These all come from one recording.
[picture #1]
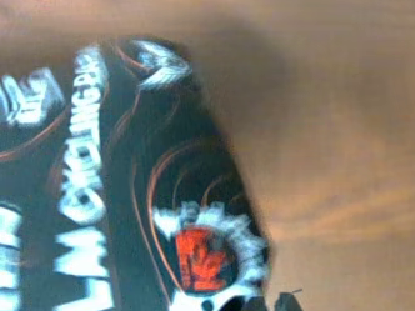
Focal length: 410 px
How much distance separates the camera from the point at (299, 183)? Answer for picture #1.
36.3 cm
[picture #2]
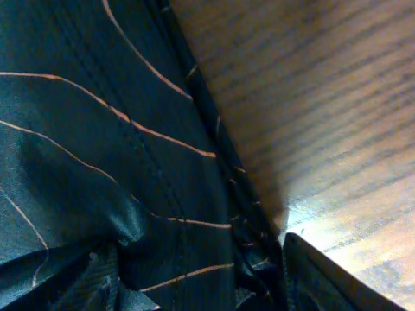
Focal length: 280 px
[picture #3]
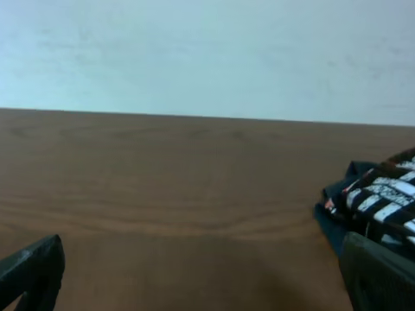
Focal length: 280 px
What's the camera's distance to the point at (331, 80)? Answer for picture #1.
37.9 cm
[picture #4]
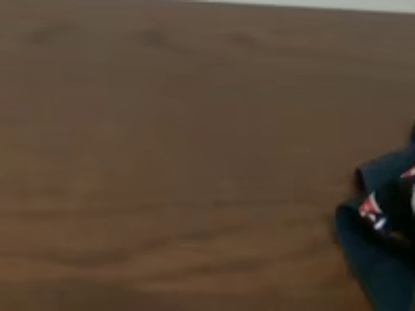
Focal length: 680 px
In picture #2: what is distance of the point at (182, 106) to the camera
7.9 cm
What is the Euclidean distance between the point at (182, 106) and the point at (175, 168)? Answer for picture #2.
2.0 cm
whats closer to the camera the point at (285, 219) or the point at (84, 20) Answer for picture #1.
the point at (285, 219)
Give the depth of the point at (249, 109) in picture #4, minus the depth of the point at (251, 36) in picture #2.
41.6 cm
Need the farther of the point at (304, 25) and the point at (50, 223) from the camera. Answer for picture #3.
the point at (304, 25)
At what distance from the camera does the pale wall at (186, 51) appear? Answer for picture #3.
56.0 cm
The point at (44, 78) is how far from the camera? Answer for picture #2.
7.4 cm
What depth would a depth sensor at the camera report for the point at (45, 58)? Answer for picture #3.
56.0 cm
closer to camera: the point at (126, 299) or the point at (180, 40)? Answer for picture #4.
the point at (126, 299)
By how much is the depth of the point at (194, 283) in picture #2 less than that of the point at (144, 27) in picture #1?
31.6 cm
